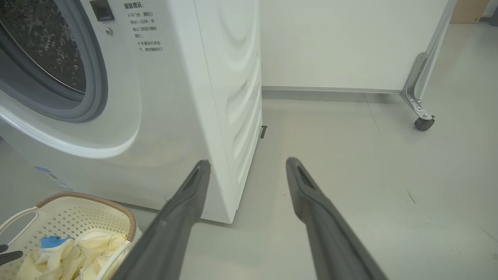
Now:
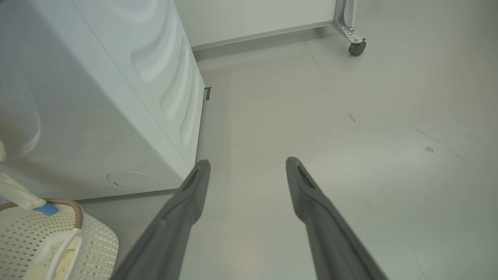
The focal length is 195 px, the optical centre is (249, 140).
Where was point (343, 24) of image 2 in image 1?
[412, 96]
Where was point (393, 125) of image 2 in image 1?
[459, 219]
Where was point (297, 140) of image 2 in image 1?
[348, 207]
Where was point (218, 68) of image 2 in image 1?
[277, 110]
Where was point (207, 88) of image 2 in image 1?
[264, 127]
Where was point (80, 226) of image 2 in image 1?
[131, 239]
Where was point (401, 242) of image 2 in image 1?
out of view
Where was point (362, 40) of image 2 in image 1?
[431, 117]
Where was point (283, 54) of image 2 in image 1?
[343, 111]
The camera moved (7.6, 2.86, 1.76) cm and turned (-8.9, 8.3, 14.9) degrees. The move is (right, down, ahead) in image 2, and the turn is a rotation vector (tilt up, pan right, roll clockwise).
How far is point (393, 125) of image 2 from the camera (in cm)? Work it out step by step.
Same point in image 1: (459, 219)
Lens distortion: too large to triangulate
Estimated depth ≈ 52.5 cm
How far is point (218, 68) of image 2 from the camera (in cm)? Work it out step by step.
Same point in image 1: (277, 110)
Lens distortion: small
Without the rotation = (277, 110) rotated by (8.9, -8.3, -14.9) degrees = (236, 76)
Shift in x = 236 - 218 = 18 px
Pixels from centre = 236 - 249 = -13 px
Depth = (focal length * move right - pixels from centre * move ahead) / shift = (195 * 7.6 - (-13) * 1.76) / 18 = (1482 - (-22.88)) / 18 = 1504.88 / 18 = 83.6 cm
